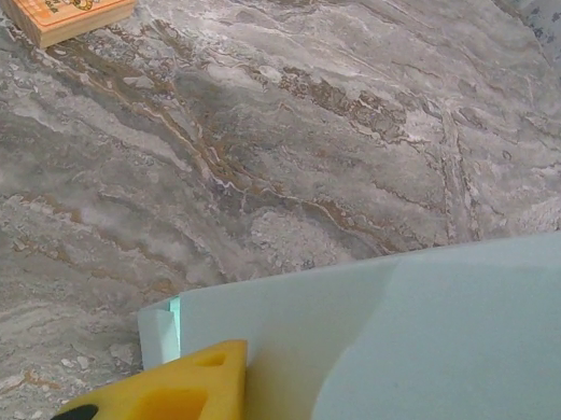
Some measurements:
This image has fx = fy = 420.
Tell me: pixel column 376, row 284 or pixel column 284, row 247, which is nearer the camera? pixel column 376, row 284
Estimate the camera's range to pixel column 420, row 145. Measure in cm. 34.9cm
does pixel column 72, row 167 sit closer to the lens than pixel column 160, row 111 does yes
